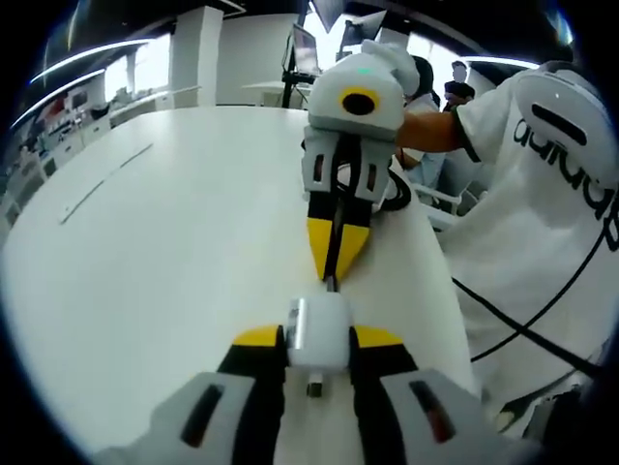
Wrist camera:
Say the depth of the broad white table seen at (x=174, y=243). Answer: Looking through the camera, the broad white table seen at (x=174, y=243) is about 164 millimeters away.
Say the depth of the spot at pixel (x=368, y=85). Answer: Looking through the camera, the spot at pixel (x=368, y=85) is about 103 millimeters away.
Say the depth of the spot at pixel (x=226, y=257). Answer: Looking through the camera, the spot at pixel (x=226, y=257) is about 165 millimeters away.
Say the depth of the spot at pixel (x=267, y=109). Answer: Looking through the camera, the spot at pixel (x=267, y=109) is about 605 millimeters away.
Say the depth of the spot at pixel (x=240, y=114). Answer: Looking through the camera, the spot at pixel (x=240, y=114) is about 529 millimeters away.
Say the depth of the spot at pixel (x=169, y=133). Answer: Looking through the camera, the spot at pixel (x=169, y=133) is about 390 millimeters away.
